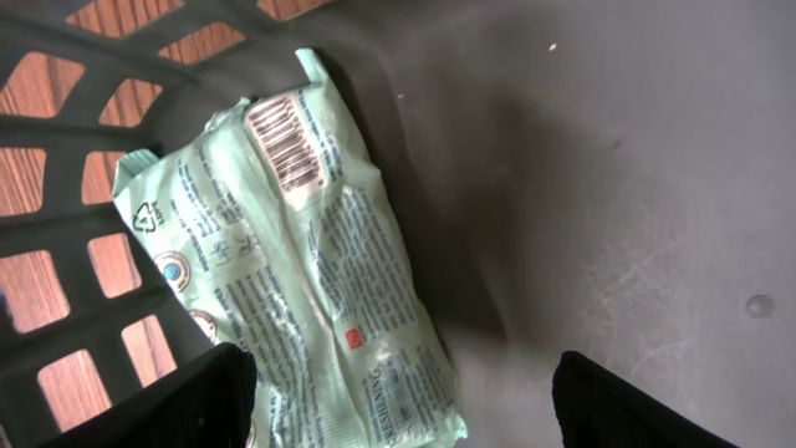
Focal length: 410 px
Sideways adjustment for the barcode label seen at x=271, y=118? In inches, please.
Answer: left: 1.3 inches
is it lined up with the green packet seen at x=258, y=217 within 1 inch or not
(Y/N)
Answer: N
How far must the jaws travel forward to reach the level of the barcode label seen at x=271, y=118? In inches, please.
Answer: 1.6 inches
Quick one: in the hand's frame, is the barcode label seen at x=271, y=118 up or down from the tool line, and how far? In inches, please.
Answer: up: 2.0 inches
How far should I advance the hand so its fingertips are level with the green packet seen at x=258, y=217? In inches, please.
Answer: 1.3 inches
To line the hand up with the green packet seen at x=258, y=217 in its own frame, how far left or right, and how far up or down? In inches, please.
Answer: left: 1.6 inches, up: 0.9 inches
